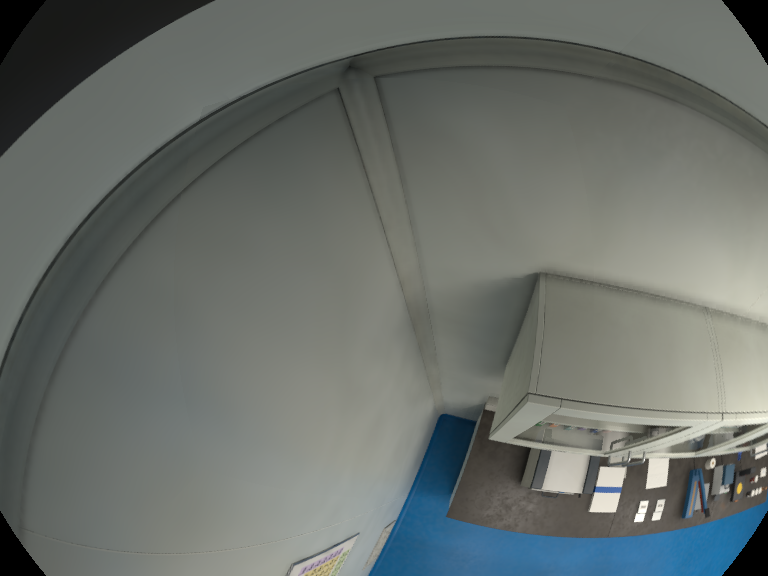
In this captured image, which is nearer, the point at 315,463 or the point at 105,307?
the point at 105,307

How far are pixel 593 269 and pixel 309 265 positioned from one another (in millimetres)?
607

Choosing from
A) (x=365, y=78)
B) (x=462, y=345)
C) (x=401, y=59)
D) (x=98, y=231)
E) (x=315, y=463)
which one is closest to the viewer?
(x=98, y=231)

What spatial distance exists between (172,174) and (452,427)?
99.93 inches

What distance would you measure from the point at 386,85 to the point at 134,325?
499mm

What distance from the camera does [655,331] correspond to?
380 millimetres

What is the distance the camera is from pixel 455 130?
0.402 metres

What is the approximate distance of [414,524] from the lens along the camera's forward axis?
164.5 centimetres

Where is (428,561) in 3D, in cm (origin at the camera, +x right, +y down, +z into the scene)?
(37.4, 229.7, 138.0)

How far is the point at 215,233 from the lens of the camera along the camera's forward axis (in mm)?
247

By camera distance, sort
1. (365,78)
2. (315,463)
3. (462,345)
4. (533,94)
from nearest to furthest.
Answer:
(533,94) → (365,78) → (315,463) → (462,345)

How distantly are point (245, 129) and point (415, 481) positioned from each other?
252.5cm

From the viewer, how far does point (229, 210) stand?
25.7 cm

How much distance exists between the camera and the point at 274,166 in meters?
0.300

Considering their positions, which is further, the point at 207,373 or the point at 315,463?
the point at 315,463

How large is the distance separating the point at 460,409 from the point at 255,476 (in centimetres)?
187.0

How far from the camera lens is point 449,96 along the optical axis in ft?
1.162

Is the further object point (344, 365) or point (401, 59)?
point (344, 365)

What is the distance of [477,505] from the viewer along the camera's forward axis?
1119mm

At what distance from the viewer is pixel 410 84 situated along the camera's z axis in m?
0.360

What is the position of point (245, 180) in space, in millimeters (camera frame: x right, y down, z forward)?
(-162, -126, 266)

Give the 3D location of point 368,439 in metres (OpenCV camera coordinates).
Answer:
(-0.049, 0.474, 0.746)

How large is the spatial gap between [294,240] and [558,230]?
502 mm
